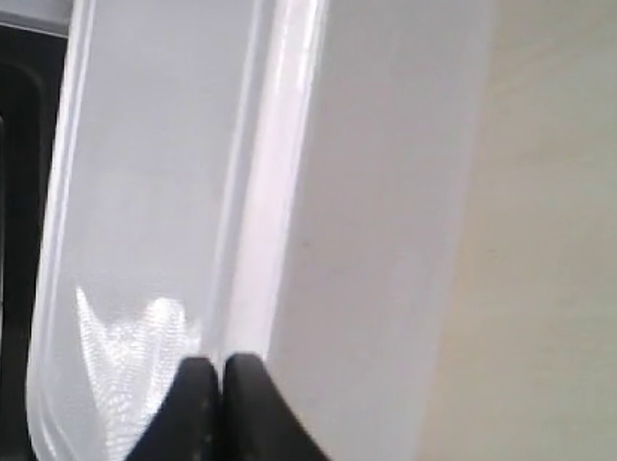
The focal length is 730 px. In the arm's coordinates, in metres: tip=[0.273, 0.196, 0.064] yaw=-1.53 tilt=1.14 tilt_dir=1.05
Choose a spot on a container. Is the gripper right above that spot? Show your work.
Container: pixel (253, 170)
Where the gripper would land: (527, 395)
Error right in the image ≈ -0.015 m
Error up in the image ≈ 0.044 m
Image right, in the arm's axes = (cos(yaw), sin(yaw)) = (cos(-1.53), sin(-1.53)) = (0.041, -0.999)
Image up, in the arm's axes = (-sin(yaw), cos(yaw)) = (0.999, 0.041)
Move = error right × image right + error up × image up = -0.015 × (0.041, -0.999) + 0.044 × (0.999, 0.041) = (0.043, 0.017) m
Goal = tip + move = (0.273, 0.196) + (0.043, 0.017) = (0.316, 0.213) m
Distance to move = √(0.043² + 0.017²) = 0.046 m
Lined up (within 0.02 m)? 0.046 ≥ 0.02, so no
